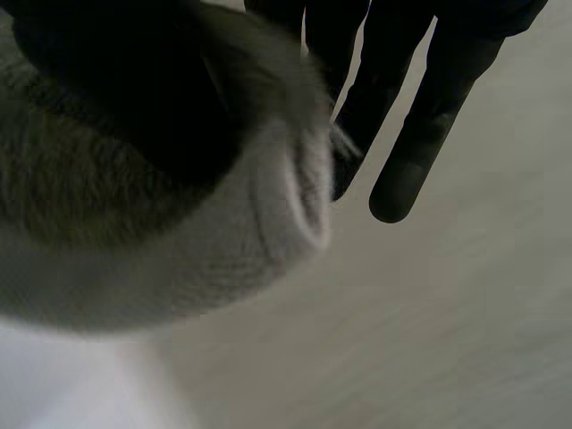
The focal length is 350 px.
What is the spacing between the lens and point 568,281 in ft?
1.802

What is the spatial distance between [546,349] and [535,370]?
0.037m

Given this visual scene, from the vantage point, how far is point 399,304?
0.553 metres

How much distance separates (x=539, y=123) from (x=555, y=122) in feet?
0.082

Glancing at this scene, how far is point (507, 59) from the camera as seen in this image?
551mm

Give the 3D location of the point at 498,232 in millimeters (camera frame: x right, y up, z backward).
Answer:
(340, -34, -551)

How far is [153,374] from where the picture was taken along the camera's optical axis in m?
0.556

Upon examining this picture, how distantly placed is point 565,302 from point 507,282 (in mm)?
96

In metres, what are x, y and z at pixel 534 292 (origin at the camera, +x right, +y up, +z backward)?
(0.398, -0.128, -0.550)

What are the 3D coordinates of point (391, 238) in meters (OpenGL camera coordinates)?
(0.170, -0.042, -0.554)

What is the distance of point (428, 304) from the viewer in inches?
21.75

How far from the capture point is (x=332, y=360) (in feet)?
1.817

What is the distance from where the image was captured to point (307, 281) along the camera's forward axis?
1.820ft

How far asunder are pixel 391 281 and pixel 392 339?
92 mm

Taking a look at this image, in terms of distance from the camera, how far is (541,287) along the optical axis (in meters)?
0.550

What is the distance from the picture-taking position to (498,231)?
55.1cm

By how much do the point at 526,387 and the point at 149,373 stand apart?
59.6 centimetres

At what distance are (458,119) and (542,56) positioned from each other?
0.166 meters
